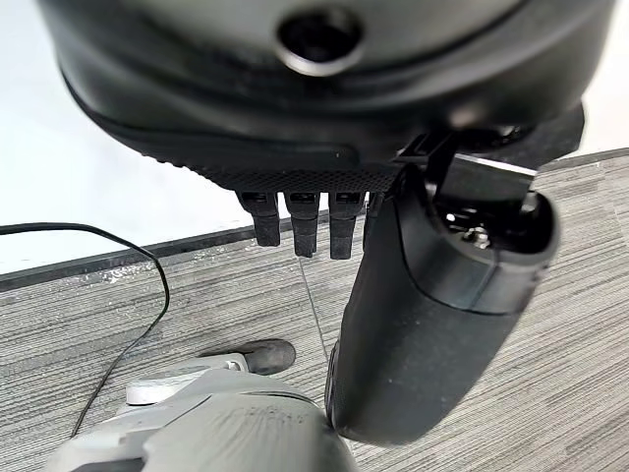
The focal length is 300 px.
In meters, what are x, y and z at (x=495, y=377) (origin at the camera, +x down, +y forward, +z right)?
(0.301, 0.696, 0.388)

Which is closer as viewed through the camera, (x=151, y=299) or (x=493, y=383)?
(x=151, y=299)

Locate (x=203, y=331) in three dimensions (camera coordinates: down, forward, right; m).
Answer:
(0.160, 0.569, -0.237)

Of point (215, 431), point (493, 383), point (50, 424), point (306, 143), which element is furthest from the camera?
point (493, 383)

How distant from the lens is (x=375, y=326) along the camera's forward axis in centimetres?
7.2

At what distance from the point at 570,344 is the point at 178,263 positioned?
0.96 m

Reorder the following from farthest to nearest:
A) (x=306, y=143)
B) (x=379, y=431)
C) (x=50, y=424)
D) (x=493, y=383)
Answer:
(x=493, y=383), (x=50, y=424), (x=379, y=431), (x=306, y=143)

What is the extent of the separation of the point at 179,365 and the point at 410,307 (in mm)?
599

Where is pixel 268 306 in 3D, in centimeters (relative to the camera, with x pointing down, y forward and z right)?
(11.9, 60.3, -12.1)

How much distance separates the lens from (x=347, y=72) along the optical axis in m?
0.05

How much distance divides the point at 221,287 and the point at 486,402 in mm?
636

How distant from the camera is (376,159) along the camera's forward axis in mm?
67

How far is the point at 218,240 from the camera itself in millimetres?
582

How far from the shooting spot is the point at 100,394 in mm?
515

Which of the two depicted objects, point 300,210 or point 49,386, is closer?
point 300,210

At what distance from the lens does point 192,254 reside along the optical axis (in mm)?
581

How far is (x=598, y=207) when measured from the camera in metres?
0.87

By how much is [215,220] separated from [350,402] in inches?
20.11

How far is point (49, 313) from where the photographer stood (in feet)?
1.67

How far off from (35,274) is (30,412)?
0.743 feet

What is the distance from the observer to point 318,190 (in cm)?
9.6

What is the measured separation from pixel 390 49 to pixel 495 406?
0.84 m
